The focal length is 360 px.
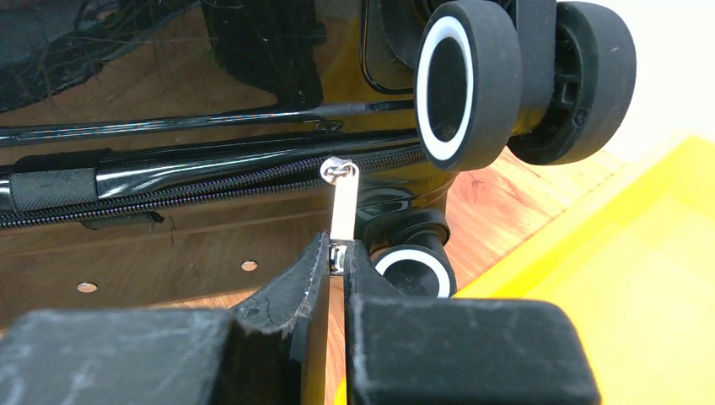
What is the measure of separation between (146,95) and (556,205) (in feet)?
1.063

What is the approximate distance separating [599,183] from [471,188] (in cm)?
12.4

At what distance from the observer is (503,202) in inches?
12.77

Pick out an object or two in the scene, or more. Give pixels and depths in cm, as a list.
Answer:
- zipper track (211, 190): 18.6 cm

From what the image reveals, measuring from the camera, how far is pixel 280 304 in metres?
0.079

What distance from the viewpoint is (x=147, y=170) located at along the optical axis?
0.175m

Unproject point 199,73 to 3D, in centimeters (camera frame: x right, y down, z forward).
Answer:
(-6.8, -5.6, 15.9)

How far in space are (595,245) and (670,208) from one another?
0.094 m

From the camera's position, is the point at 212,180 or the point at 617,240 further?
the point at 617,240

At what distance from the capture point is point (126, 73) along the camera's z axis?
0.151 m

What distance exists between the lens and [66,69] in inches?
5.65

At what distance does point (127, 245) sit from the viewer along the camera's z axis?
0.204m

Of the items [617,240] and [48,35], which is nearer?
[48,35]

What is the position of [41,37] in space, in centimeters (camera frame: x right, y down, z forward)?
(-11.6, -6.1, 13.4)

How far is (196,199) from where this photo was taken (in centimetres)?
18.8

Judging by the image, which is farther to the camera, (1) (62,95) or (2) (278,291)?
(1) (62,95)

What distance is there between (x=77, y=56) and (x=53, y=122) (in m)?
0.033

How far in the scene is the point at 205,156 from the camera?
0.592 ft
